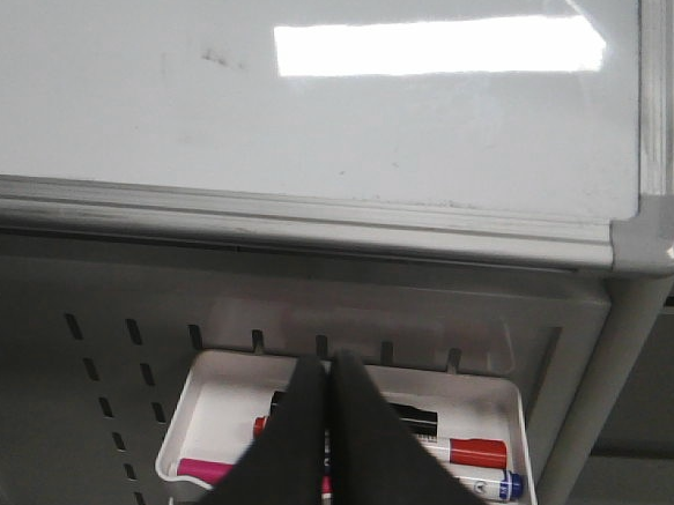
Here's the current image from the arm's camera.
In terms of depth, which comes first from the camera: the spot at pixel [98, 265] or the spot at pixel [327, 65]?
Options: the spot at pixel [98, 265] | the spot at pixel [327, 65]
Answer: the spot at pixel [327, 65]
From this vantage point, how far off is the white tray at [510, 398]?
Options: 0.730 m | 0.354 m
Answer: 0.354 m
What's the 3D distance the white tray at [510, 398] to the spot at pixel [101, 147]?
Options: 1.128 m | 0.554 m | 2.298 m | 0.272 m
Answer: 0.272 m
